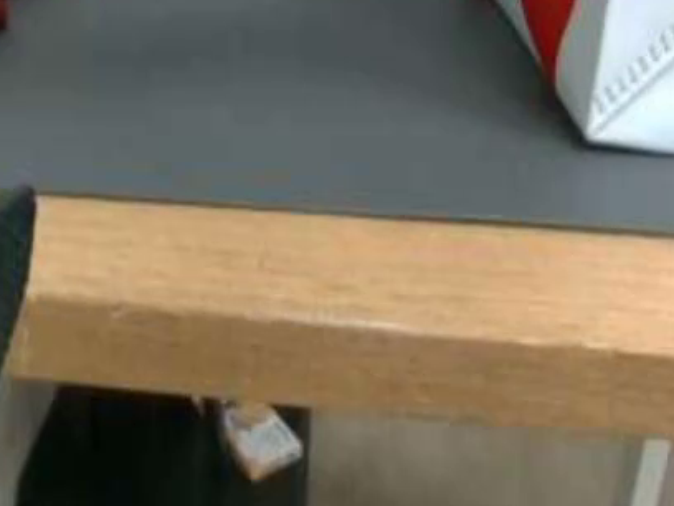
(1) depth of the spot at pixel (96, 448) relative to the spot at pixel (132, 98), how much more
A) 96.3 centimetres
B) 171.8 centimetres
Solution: A
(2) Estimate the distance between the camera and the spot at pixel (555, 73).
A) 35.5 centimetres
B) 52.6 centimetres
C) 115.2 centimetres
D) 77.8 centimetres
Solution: A
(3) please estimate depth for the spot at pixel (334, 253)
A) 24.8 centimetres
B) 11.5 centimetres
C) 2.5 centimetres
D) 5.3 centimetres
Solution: A
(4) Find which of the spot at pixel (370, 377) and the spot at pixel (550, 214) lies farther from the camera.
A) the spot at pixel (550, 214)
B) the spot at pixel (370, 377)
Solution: A
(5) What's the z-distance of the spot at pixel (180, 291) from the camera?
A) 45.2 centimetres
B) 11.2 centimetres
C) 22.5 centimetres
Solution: C
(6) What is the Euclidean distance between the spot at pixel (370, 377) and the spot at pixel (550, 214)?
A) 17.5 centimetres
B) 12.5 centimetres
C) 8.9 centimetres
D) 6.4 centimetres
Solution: C
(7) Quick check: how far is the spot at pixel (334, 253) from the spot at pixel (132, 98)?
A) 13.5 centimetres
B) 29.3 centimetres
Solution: A
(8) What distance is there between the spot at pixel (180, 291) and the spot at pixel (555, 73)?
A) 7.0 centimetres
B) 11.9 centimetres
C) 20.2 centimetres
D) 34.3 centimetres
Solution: C
